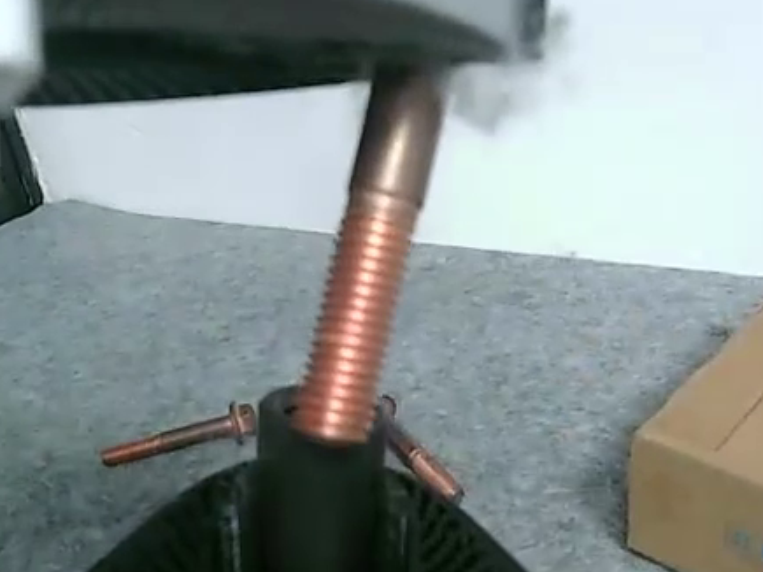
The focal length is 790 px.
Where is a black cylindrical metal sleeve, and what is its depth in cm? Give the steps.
Location: (314, 492)
Edges: (249, 516), (377, 527)
Size in pixels = sqrt((377 - 249)^2 + (527 - 516)^2) = 128 px
Physical size: about 1.9 cm
Distance = focal length * physical size / size in pixels = 790 * 1.9 / 128 = 11.7 cm
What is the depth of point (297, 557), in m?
0.113
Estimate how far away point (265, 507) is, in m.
0.115
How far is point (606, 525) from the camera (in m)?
0.296
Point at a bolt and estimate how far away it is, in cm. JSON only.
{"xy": [237, 425], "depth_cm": 37.2}
